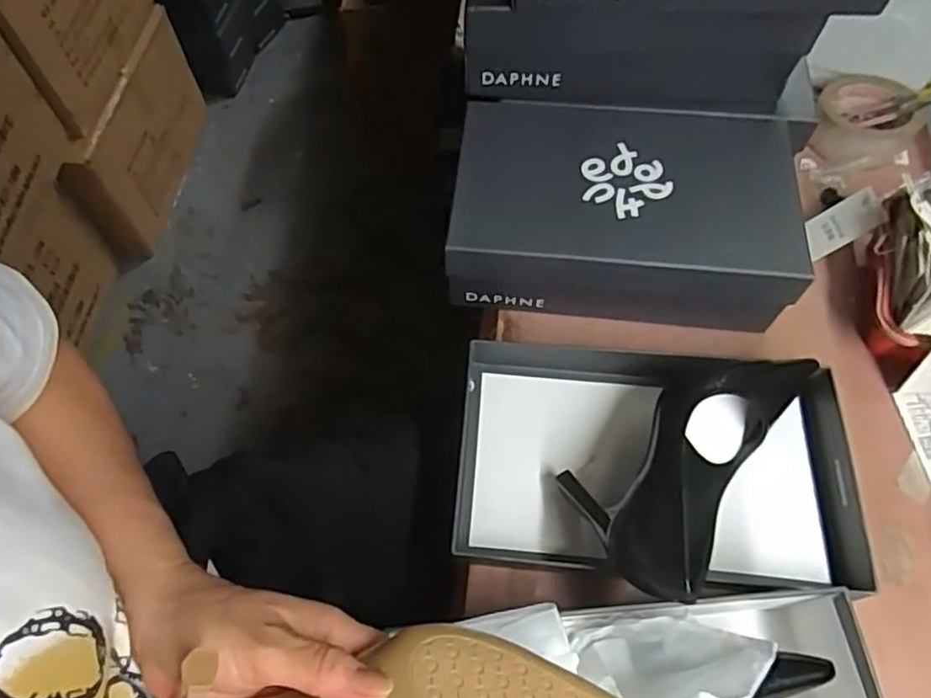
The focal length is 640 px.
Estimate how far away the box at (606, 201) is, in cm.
61.0
